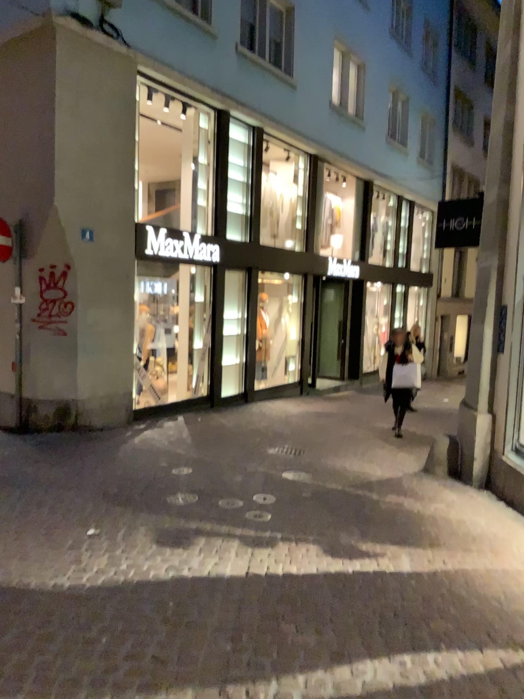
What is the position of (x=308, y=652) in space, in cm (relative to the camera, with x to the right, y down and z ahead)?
(21, 138, 259)

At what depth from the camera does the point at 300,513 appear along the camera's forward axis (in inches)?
178

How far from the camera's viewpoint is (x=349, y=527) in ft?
14.0

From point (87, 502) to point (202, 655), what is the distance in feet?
7.59

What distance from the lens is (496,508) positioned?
486cm

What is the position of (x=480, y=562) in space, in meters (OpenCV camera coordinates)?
(1.38, 1.39, 3.66)

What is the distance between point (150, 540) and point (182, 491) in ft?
3.66

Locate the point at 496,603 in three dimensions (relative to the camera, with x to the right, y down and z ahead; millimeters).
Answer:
(1265, 1403, 3121)

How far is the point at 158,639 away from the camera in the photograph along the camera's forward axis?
2.65 m

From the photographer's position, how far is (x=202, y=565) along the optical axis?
3.50 meters

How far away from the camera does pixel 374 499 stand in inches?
195

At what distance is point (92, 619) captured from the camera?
279cm

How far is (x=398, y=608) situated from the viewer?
3.03m

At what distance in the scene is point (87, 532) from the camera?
12.9 feet
